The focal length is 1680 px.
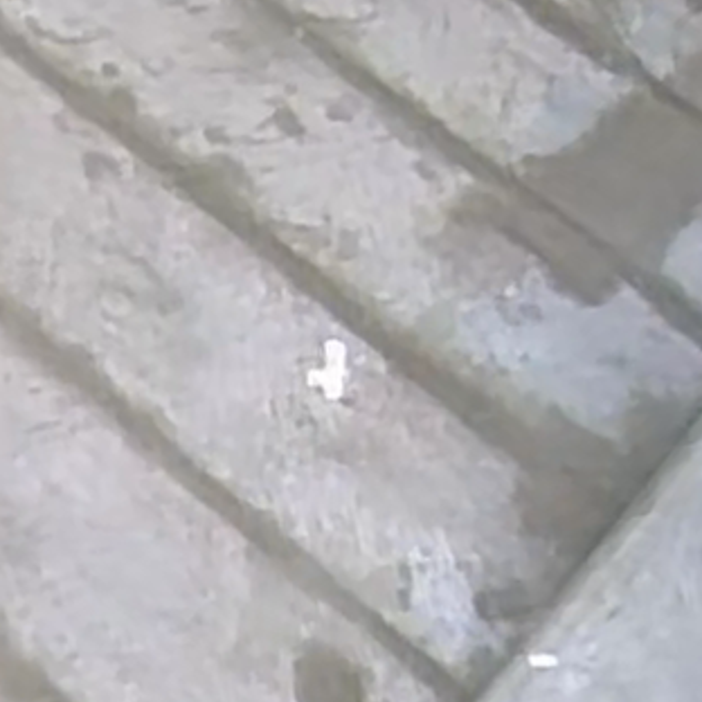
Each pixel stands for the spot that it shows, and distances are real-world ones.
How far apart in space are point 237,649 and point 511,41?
0.408 meters

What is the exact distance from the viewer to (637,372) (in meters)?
0.825

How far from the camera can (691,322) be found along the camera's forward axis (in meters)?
0.858

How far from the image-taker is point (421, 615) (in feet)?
2.386

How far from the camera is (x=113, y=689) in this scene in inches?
26.32

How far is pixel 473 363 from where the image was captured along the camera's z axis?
0.808 metres

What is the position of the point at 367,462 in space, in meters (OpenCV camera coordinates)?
(0.007, 0.051, 0.767)

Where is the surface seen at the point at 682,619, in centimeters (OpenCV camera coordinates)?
(13.5, 11.0, 69.6)

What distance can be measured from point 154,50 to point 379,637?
0.339 metres

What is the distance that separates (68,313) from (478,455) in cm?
19.9

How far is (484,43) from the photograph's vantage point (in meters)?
0.936

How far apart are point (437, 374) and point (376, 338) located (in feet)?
0.111

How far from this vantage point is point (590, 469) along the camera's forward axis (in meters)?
0.786

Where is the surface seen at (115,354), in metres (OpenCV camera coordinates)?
(-0.107, 0.002, 0.762)

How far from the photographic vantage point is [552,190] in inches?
35.04

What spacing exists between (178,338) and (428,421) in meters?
0.122

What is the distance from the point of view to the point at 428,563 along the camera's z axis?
742 millimetres
